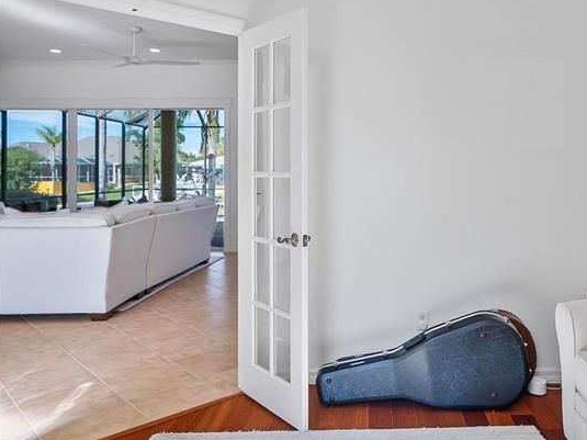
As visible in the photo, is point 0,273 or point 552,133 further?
point 0,273

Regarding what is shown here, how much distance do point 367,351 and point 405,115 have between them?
135cm

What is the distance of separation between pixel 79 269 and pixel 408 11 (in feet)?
10.9

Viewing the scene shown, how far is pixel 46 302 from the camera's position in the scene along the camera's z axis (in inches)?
183

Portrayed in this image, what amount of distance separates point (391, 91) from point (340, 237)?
871mm

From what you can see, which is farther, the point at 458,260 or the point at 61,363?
the point at 61,363

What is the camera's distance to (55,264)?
15.1 feet

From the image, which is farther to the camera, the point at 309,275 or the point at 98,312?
the point at 98,312

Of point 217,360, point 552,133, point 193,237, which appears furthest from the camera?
point 193,237

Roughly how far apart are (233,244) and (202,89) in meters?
2.28

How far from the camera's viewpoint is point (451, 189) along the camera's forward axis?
2.87 metres

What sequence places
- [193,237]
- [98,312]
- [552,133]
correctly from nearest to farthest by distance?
[552,133] < [98,312] < [193,237]

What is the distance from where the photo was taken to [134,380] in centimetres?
325

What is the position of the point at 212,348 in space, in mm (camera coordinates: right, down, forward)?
(-521, 859, 3751)

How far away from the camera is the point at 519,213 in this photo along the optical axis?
282 cm

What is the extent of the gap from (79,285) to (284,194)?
2.63 m

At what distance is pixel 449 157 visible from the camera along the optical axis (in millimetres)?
2848

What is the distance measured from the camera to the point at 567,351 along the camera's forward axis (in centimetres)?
208

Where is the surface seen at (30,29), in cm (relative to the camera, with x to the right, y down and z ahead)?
(-282, -211, 609)

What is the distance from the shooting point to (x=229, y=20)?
2792mm

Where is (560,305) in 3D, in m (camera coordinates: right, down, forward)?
(1.15, 0.37, 2.14)

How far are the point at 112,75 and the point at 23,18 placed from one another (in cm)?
198

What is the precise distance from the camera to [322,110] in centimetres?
292
